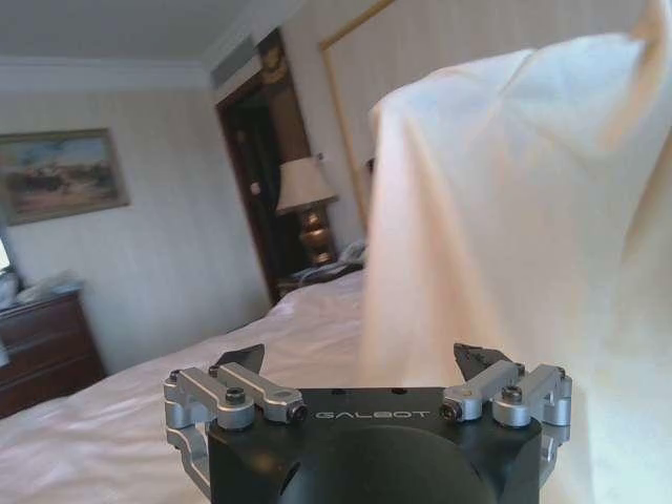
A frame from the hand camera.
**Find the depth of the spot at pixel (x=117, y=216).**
roughly 3.23 metres

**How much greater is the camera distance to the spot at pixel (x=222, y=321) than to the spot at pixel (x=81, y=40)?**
roughly 0.90 metres

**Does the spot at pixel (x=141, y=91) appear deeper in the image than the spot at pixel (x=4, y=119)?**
yes

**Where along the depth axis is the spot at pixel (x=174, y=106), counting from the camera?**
roughly 3.58 metres

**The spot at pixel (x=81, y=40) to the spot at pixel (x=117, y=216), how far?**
roughly 1.25 metres

